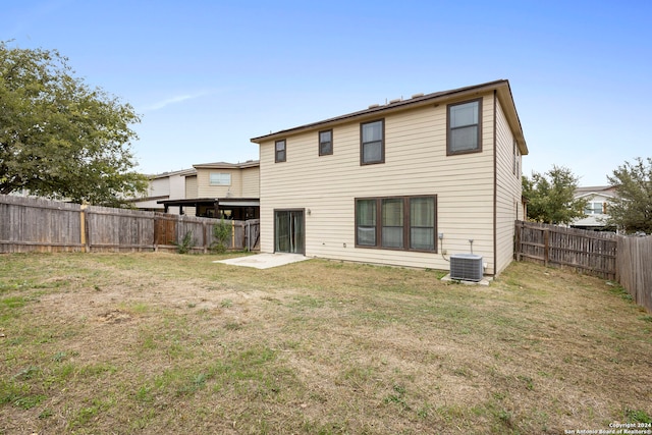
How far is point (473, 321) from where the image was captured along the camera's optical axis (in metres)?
4.78

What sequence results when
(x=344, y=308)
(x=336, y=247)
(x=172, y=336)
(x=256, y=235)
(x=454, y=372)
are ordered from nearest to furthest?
(x=454, y=372) < (x=172, y=336) < (x=344, y=308) < (x=336, y=247) < (x=256, y=235)

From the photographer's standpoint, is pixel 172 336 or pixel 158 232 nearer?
pixel 172 336

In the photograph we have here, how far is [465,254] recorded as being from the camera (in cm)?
864

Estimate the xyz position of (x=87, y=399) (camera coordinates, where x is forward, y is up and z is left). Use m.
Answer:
(2.50, -1.51, 1.97)

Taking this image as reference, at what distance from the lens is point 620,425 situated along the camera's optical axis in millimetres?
2385

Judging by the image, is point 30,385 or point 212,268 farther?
point 212,268

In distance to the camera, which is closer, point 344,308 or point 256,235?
point 344,308

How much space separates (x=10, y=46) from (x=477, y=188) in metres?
21.5

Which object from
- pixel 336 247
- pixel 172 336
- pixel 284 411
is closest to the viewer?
pixel 284 411

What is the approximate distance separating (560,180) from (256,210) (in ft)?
67.6

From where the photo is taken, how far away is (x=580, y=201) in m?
21.3

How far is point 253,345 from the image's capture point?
3.60m

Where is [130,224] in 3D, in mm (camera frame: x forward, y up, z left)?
(12156, -286, 7824)

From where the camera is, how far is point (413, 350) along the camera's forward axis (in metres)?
3.58

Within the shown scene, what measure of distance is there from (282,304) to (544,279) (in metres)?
7.80

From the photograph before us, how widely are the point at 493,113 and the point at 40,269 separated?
1197 cm

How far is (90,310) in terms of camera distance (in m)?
4.60

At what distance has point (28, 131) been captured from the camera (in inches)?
523

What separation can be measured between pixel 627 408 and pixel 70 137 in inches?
779

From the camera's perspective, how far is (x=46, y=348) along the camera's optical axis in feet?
10.9

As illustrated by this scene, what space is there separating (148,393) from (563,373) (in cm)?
405

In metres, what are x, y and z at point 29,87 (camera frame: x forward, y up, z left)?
(13.94, 6.00, 13.65)
